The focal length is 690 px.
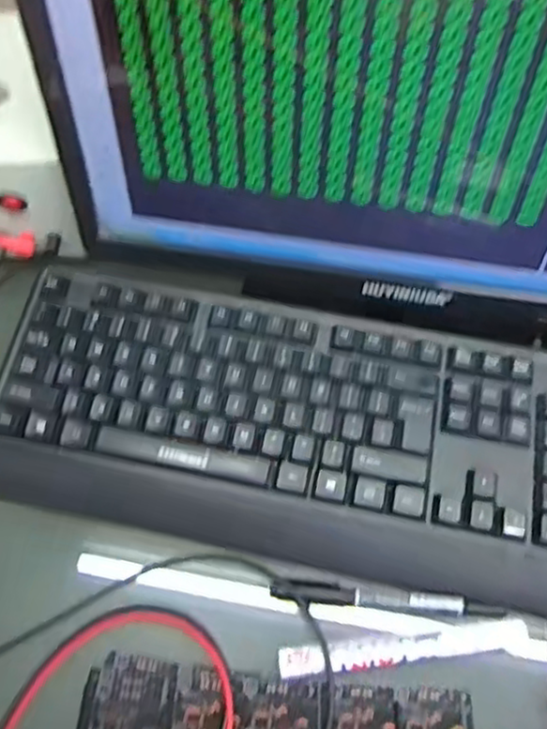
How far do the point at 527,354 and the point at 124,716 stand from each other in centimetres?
32.5

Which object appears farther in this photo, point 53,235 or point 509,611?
point 53,235

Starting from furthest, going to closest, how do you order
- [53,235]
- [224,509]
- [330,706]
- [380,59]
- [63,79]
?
[53,235] → [224,509] → [330,706] → [63,79] → [380,59]

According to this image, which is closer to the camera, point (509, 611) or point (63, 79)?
point (63, 79)

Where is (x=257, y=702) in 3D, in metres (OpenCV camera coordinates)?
(-0.009, 0.184, 0.411)

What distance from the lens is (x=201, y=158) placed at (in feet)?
1.275

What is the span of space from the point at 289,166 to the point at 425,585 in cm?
26.3

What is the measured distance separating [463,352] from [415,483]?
94 mm

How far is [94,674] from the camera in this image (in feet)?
1.376

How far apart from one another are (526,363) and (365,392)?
0.110 m

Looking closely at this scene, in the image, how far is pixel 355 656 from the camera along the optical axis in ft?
1.378

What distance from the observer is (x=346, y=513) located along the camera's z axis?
442 mm

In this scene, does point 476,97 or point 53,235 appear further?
point 53,235

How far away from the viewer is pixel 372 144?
14.19 inches

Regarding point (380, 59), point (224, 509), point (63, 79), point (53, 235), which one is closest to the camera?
point (380, 59)

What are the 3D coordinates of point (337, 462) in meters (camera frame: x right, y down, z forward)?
(0.040, 0.059, 0.445)

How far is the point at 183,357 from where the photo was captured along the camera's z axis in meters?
0.468

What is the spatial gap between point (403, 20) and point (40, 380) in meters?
0.319

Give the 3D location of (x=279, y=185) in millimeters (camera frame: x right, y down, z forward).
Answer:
(3, -105, 395)

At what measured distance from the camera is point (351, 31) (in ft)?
1.015

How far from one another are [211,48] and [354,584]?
320mm

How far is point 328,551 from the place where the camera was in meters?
0.446

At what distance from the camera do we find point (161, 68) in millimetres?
344
